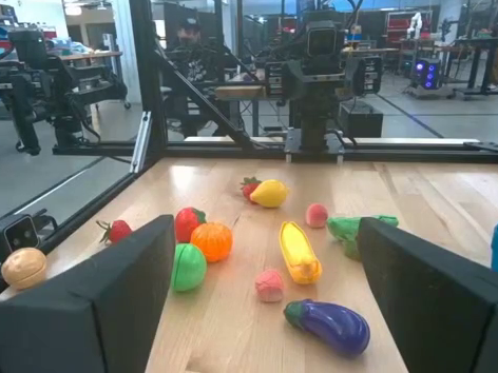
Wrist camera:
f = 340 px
[request] With the gripper camera view in mind, would the yellow lemon be wider than 2.6 centimetres?
[reply] yes
[request] From the strawberry at column 250, row 183, in which camera directions and by how much does the yellow lemon at column 269, row 195 lie? Left/right, up/down, forward/back please. Answer in centimetres. Count left and down and forward as positive.
[reply] (-2.8, +1.8, -3.4)
